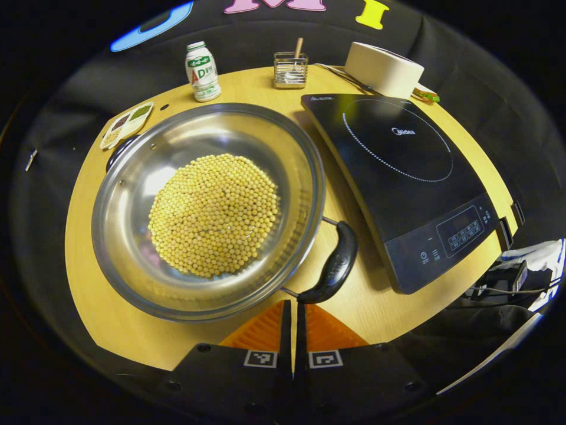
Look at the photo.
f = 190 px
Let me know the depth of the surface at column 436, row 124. 24.3 centimeters or so.
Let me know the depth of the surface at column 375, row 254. 21.2 centimeters or so.
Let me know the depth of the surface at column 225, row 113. 21.2 centimeters or so.
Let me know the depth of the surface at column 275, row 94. 35.4 centimeters or so.
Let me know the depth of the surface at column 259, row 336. 8.2 centimeters or so.
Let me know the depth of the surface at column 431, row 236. 16.8 centimeters or so.
